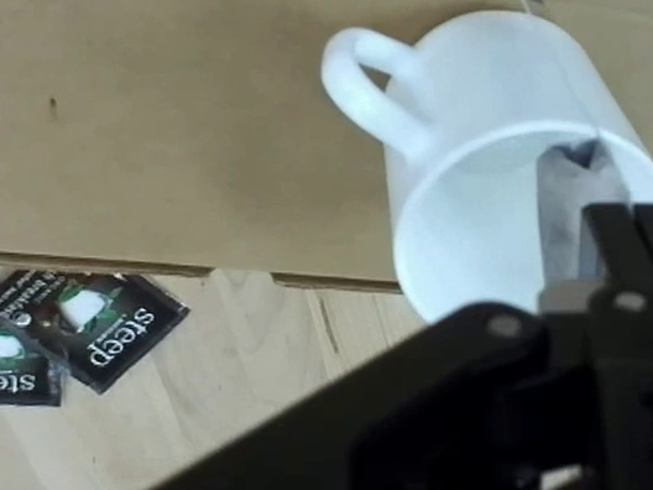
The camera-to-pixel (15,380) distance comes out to 49.5 cm.
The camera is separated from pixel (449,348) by 11.5 cm.
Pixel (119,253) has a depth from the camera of 35.9 cm.
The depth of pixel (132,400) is 51.2 cm.
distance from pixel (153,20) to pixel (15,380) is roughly 25.9 cm
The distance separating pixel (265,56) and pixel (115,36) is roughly 4.8 cm.
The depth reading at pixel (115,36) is 30.4 cm.
